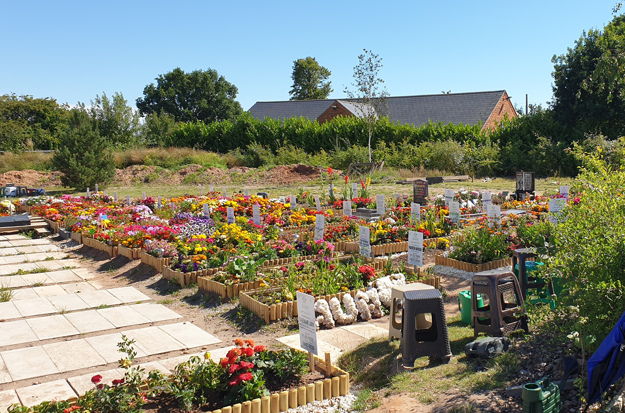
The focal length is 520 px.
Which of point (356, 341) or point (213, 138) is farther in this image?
point (213, 138)

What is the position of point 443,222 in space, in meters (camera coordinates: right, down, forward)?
(2.68, 0.33, 10.55)

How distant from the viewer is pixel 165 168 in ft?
97.2

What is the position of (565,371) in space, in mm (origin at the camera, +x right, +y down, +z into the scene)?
(1921, 1257, 3922)

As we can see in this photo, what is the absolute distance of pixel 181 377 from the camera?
4.18 m

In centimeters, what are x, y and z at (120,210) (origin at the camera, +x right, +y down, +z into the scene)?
(-535, 12, 1438)

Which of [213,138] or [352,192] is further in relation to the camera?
[213,138]

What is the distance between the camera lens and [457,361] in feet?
15.6

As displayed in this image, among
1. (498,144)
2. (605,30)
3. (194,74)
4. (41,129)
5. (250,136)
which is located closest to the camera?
(605,30)

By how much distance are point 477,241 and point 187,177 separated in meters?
20.7

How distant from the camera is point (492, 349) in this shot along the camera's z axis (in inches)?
182

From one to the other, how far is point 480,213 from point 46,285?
9.60 metres

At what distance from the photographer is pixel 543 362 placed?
14.3 ft

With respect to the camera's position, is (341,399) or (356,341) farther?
(356,341)

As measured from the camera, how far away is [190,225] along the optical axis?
1144 cm

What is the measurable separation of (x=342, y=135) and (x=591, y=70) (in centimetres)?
1351

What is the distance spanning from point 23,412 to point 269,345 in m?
2.58

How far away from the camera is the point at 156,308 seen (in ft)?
23.6

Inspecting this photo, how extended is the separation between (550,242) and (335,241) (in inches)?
222

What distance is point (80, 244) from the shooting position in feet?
40.1

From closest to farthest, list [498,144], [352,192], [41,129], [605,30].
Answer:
[352,192]
[605,30]
[498,144]
[41,129]

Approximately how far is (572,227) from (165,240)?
7615 mm

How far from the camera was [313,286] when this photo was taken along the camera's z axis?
264 inches
